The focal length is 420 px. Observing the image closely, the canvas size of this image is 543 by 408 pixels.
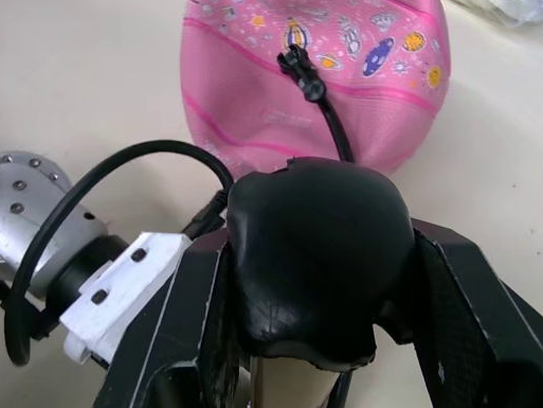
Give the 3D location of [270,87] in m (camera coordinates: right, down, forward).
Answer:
(-0.001, -0.075, 0.269)

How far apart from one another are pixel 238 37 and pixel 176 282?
0.22 m

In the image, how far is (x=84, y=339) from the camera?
0.15 metres

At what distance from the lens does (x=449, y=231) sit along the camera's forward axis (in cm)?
8.1

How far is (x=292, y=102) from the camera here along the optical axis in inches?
10.58

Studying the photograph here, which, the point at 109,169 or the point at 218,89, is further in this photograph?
the point at 218,89

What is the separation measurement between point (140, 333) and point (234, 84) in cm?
22.0

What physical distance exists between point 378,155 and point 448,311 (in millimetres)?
175

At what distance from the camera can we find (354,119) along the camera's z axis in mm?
244

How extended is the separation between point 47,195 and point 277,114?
0.14 m

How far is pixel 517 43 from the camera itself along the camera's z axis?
438 mm

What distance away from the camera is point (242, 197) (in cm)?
8.2

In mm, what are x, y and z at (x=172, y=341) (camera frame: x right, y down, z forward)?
(-14, 20, 59)

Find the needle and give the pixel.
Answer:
(304, 72)

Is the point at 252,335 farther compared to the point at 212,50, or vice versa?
the point at 212,50

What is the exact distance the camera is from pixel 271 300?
69 millimetres

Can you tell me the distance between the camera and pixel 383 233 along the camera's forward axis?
77mm

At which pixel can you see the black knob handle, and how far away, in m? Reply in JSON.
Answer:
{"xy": [314, 252], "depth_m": 0.073}
